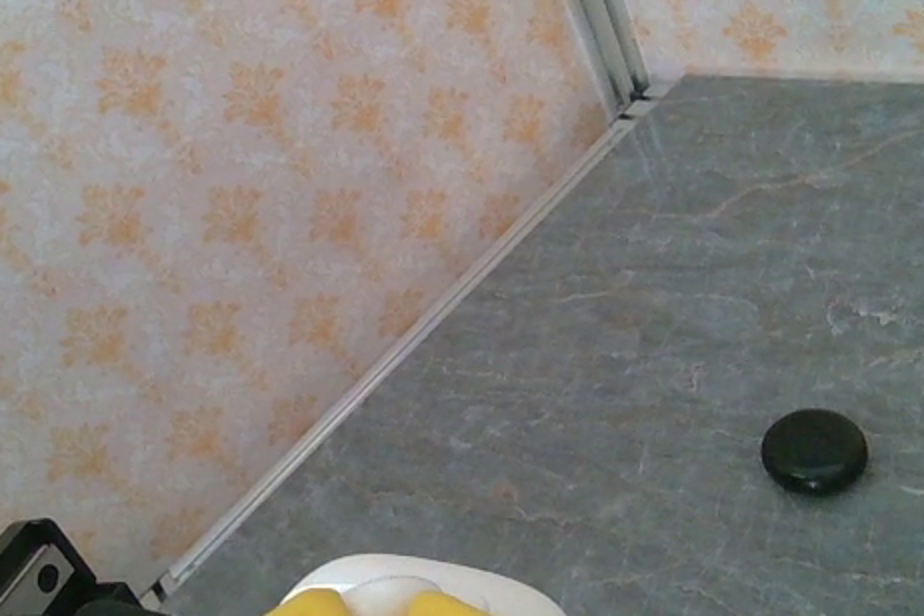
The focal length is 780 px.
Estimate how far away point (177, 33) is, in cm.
56.4
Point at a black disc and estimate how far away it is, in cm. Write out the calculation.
Position in the image: (817, 451)
Edges: (814, 409), (814, 497)
Apparent span = 497 - 409 = 88 px
Real span: about 4.8 cm
Distance from the camera = focal length * real span / apparent span = 780 * 4.8 / 88 = 42.5 cm
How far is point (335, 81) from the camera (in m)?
0.642
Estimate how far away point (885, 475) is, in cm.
39.2
